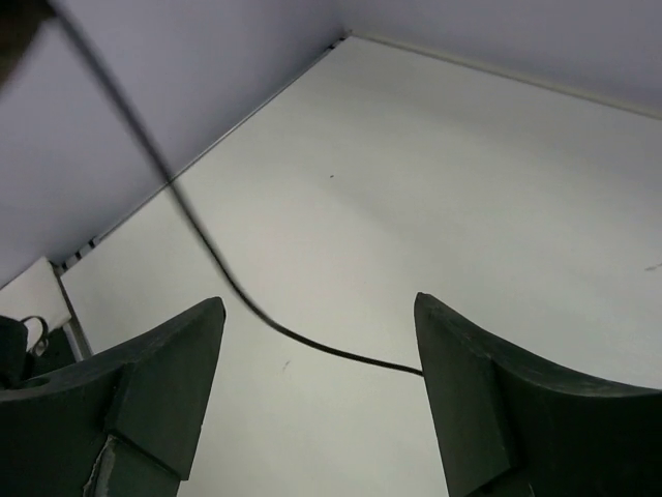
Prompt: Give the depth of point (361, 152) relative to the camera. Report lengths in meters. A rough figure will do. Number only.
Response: 0.61

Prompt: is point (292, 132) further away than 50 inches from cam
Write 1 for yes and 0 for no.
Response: 0

